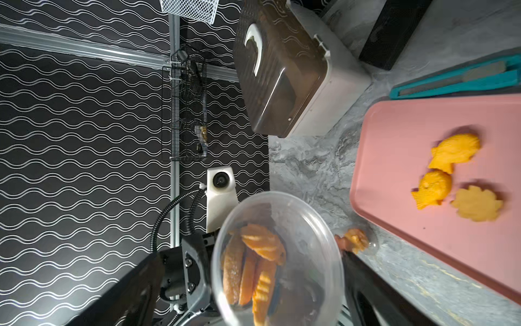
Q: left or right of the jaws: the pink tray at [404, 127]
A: right
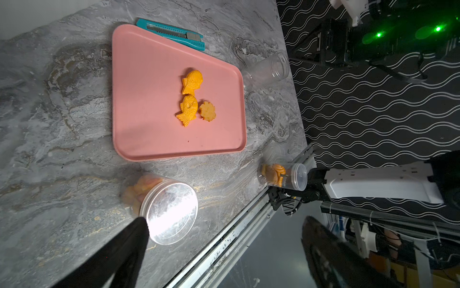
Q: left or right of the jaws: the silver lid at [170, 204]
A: left
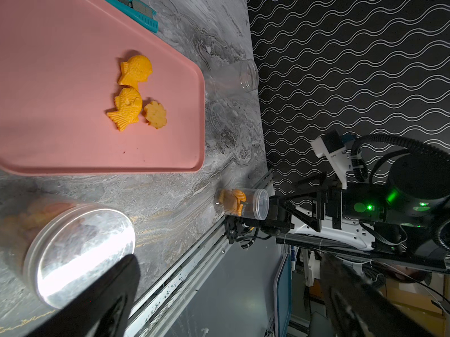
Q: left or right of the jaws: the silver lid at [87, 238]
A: left
